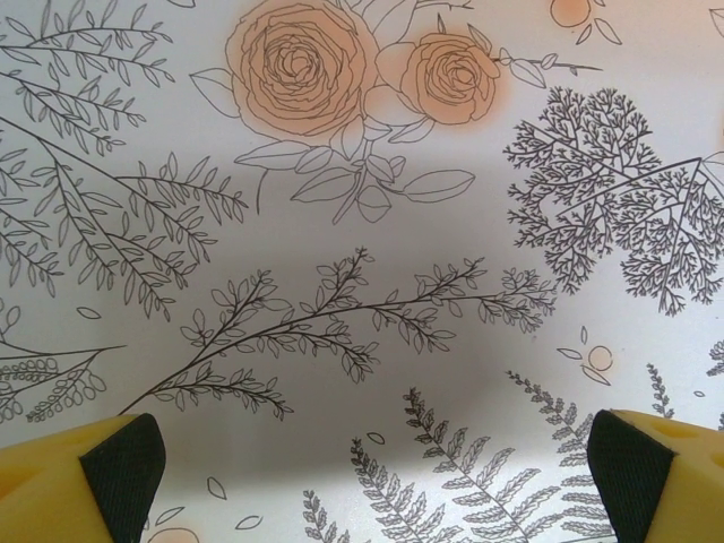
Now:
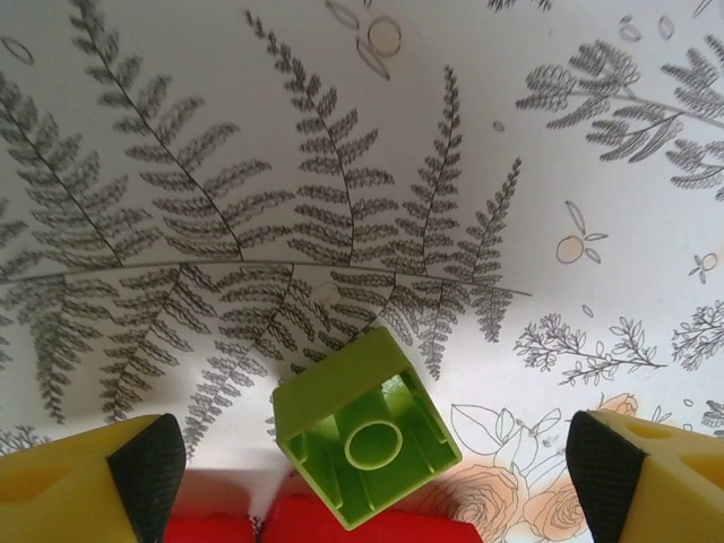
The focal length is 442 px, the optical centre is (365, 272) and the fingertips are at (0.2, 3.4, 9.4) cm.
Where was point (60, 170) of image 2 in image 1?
[402, 510]
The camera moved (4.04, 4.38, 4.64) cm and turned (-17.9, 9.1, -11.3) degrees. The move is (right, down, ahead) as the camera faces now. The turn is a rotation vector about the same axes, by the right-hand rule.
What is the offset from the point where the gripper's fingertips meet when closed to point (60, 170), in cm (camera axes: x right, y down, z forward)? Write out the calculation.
Match in image 1: (402, 510)
Lens distortion: small
Corrected for the turn = (402, 510) rotated by (17.9, -9.1, 11.3) degrees = (301, 350)
Shift in x = 301 − 60 = 241 px
Pixels from centre = 301 − 365 = -64 px
Depth = (focal length × move right − pixels from centre × move ahead) / shift = (442 × 4.04 − (-64) × 4.64) / 241 = (1785.68 − (-296.96)) / 241 = 2082.64 / 241 = 8.6 cm
Right of the camera = (x − centre x) × depth / focal length = (60 − 365) × 8.6 / 442 = -5.9 cm
Down from the camera = (y − centre y) × depth / focal length = (170 − 272) × 8.6 / 442 = -2.0 cm
From the fingertips = (right, down, depth) − fingertips = (-5.9, -2.0, 8.6) − (0.2, 3.4, 9.4) = (-6.1, -5.4, -0.8) cm
Between the fingers? no
